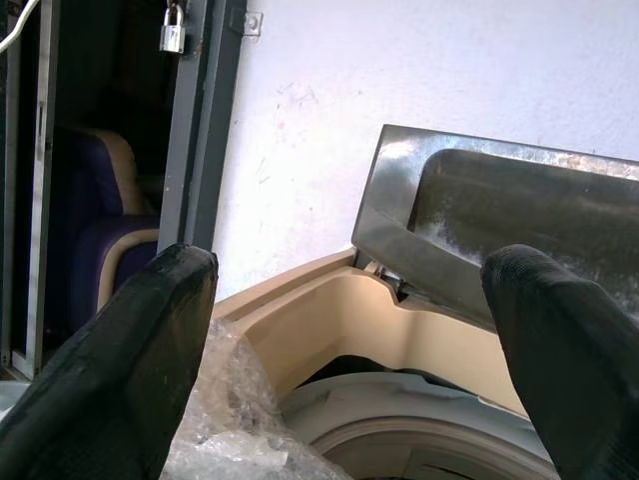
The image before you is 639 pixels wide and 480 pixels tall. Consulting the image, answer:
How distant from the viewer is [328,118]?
0.62 m

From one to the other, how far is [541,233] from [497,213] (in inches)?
1.61

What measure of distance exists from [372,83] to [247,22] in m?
0.26

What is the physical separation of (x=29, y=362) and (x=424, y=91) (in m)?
1.42

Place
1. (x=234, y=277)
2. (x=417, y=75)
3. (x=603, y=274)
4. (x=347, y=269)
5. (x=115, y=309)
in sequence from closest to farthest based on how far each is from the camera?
(x=115, y=309) < (x=603, y=274) < (x=347, y=269) < (x=417, y=75) < (x=234, y=277)

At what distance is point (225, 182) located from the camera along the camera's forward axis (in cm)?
72.9

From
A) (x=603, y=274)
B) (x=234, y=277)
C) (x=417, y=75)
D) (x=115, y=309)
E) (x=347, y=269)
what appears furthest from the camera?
(x=234, y=277)

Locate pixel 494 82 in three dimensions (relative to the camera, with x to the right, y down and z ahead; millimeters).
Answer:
(222, -191, 510)

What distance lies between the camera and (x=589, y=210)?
0.34 meters

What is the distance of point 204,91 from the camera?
0.70m

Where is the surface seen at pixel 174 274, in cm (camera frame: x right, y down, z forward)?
(-2.8, 0.8, 7.7)

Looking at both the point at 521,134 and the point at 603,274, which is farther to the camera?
the point at 521,134

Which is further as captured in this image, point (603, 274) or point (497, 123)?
point (497, 123)

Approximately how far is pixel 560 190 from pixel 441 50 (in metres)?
0.28

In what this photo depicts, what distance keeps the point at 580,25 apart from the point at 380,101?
24.7 centimetres

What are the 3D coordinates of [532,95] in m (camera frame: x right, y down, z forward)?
(0.260, -0.168, 0.491)

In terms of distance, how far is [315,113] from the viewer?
24.98 inches

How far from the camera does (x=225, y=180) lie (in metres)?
0.73

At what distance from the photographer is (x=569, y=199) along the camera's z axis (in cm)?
34.4

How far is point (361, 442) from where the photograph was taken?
0.41 meters

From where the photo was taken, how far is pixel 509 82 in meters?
0.50

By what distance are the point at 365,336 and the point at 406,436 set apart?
108 mm

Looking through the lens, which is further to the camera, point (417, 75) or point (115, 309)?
point (417, 75)
